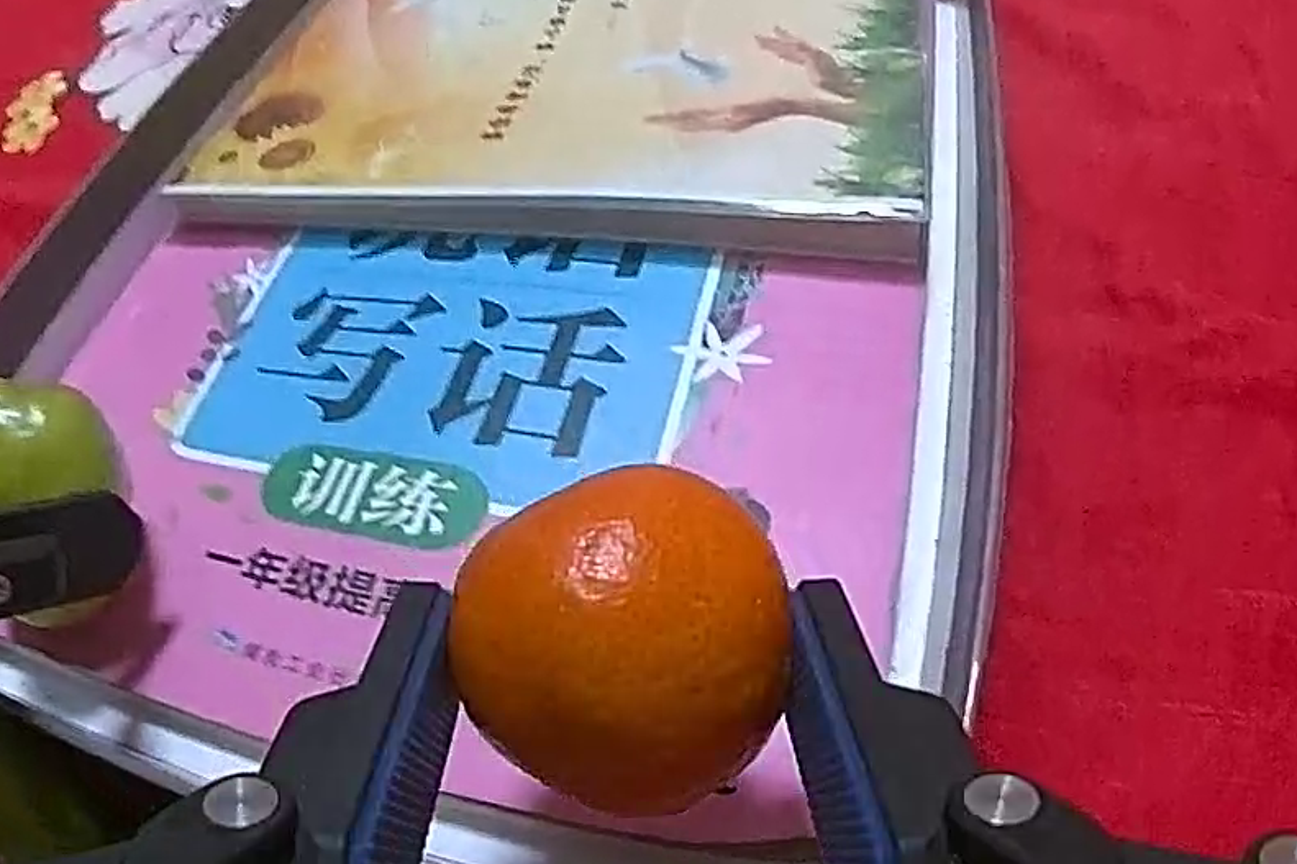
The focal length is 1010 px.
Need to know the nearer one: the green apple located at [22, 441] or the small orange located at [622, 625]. the small orange
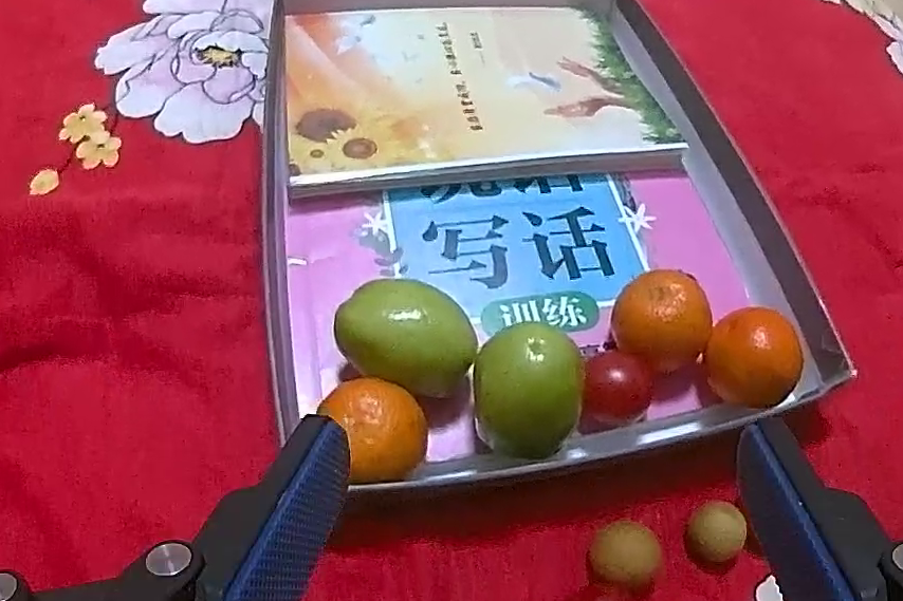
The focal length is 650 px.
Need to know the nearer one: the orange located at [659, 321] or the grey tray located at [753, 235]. the orange
